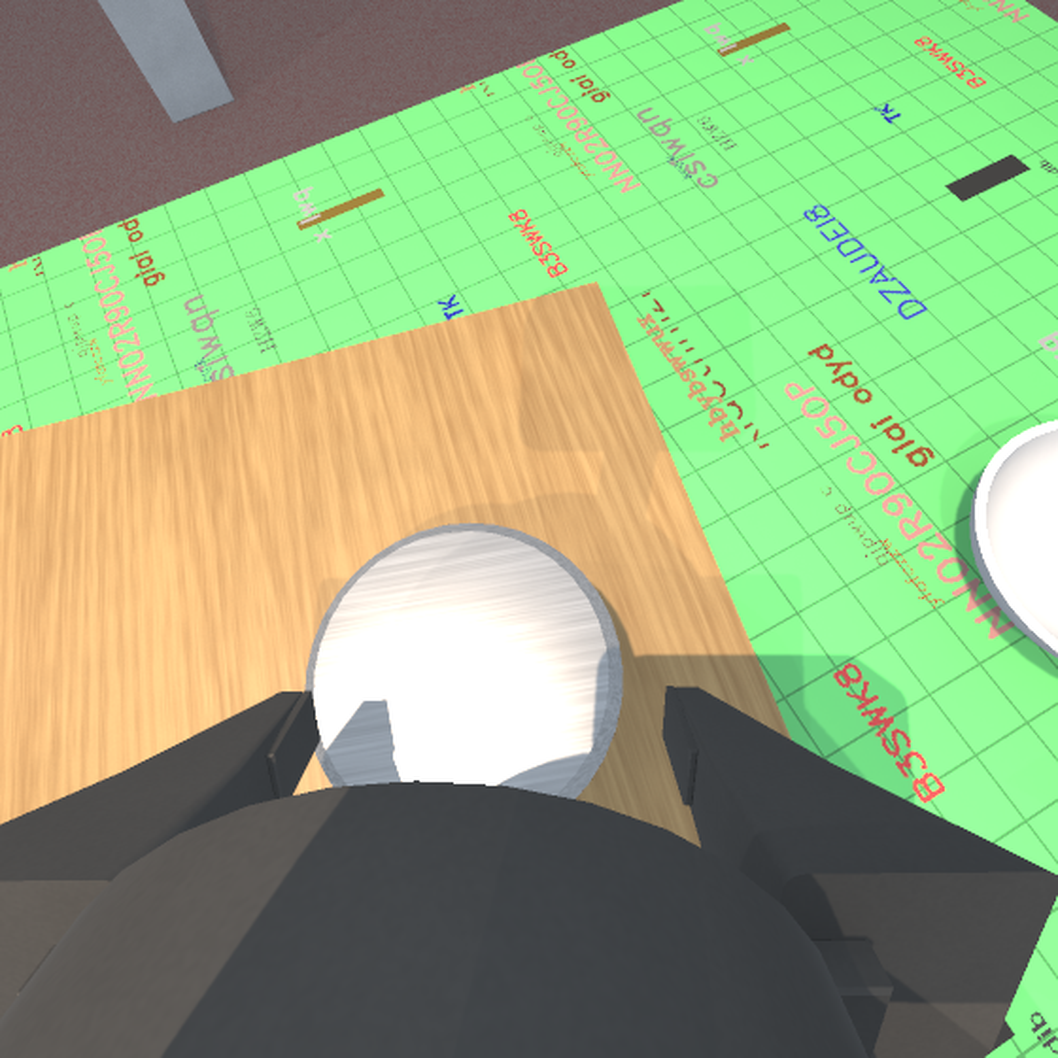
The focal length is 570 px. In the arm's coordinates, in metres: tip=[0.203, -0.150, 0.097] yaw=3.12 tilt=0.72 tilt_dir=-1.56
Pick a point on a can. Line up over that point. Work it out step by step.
Can: pixel (467, 665)
Where the gripper would land if it went straight down: (501, 718)
Gap right in the picture ≈ -0.009 m
Gap up in the picture ≈ 0.013 m
Picture right, in the arm's axes = (cos(yaw), sin(yaw)) = (cos(3.12), sin(3.12)) = (-1.000, 0.022)
Picture up, in the arm's axes = (-sin(yaw), cos(yaw)) = (-0.022, -1.000)
Move = gap right × picture right + gap up × picture up = -0.009 × (-1.000, 0.022) + 0.013 × (-0.022, -1.000) = (0.009, -0.013) m
New position = tip + move = (0.203, -0.150) + (0.009, -0.013) = (0.212, -0.163) m
Distance to move = √(0.009² + (-0.013)²) = 0.016 m
Lined up to begin with (within 0.02 m)? 0.016 < 0.02, so yes
